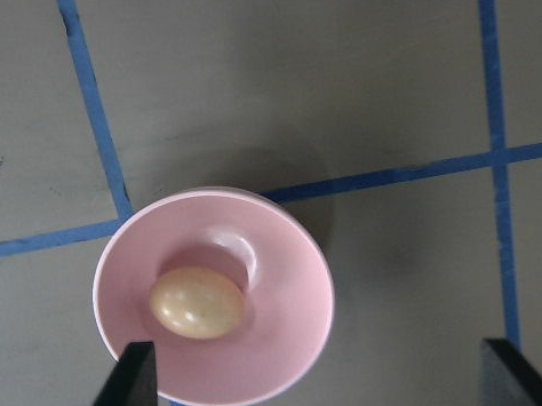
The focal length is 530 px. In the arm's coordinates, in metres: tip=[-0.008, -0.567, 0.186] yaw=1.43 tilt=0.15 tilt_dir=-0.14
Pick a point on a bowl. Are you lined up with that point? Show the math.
Bowl: at (230, 231)
Going straight down, the gripper lands at: (292, 183)
Offset right in the image ≈ -0.039 m
Offset up in the image ≈ -0.028 m
Image right, in the arm's axes = (cos(yaw), sin(yaw)) = (cos(1.43), sin(1.43)) = (0.140, 0.990)
Image up, in the arm's axes = (-sin(yaw), cos(yaw)) = (-0.990, 0.140)
Move = offset right * image right + offset up * image up = -0.039 * (0.140, 0.990) + (-0.028) * (-0.990, 0.140) = (0.022, -0.043) m
Goal = tip + move = (-0.008, -0.567) + (0.022, -0.043) = (0.014, -0.610) m
Distance to move = sqrt(0.022^2 + (-0.043)^2) = 0.048 m
Lined up (within 0.02 m)? 0.048 >= 0.02, so no
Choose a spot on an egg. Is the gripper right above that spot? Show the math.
Egg: at (197, 302)
Going straight down, the gripper lands at: (292, 183)
Offset right in the image ≈ -0.060 m
Offset up in the image ≈ -0.069 m
Image right, in the arm's axes = (cos(yaw), sin(yaw)) = (cos(1.43), sin(1.43)) = (0.140, 0.990)
Image up, in the arm's axes = (-sin(yaw), cos(yaw)) = (-0.990, 0.140)
Move = offset right * image right + offset up * image up = -0.060 * (0.140, 0.990) + (-0.069) * (-0.990, 0.140) = (0.060, -0.069) m
Goal = tip + move = (-0.008, -0.567) + (0.060, -0.069) = (0.052, -0.636) m
Distance to move = sqrt(0.060^2 + (-0.069)^2) = 0.091 m
Lined up (within 0.02 m)? 0.091 >= 0.02, so no
